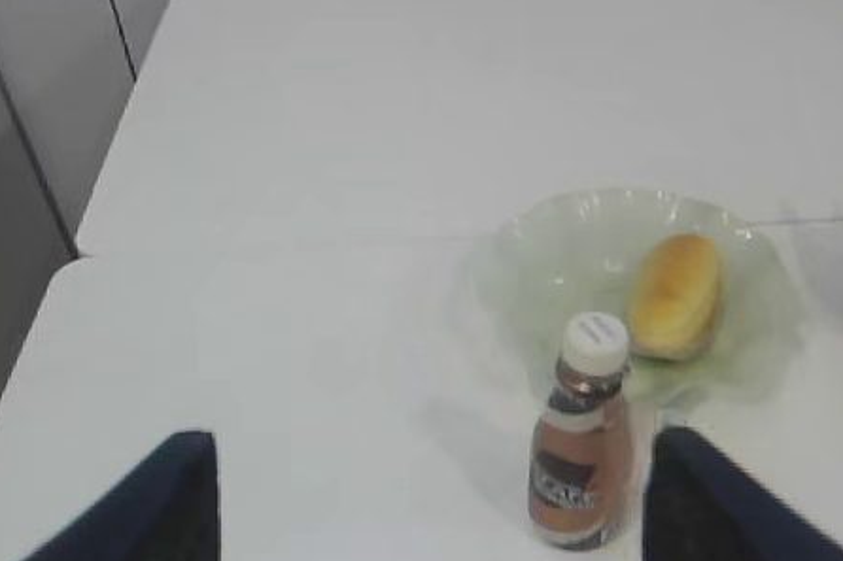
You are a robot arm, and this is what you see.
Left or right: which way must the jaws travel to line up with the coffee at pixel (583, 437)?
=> right
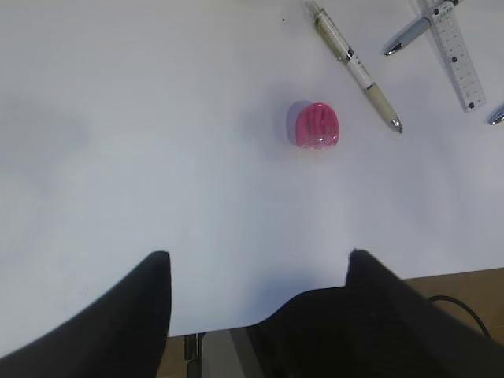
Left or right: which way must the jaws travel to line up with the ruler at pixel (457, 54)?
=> right
